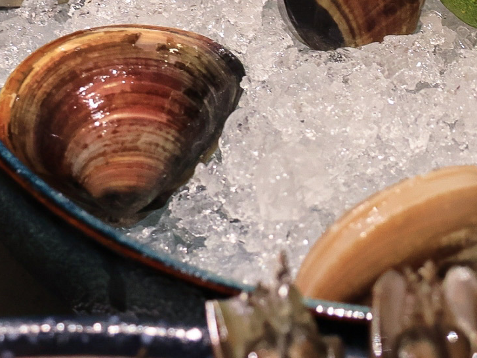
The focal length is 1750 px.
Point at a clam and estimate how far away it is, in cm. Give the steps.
Position in the image: (118, 114)
Edge pixels: (0, 138), (239, 87)
Size in the image = sqrt((239 - 0)**2 + (138 - 87)**2) = 244 px
Actual size ~ 5.3 cm
Distance from the camera = focal length * actual size / size in the image = 1750 * 5.3 / 244 = 38.0 cm
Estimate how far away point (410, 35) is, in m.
0.401
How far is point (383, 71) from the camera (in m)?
0.392
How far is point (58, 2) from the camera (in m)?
0.419
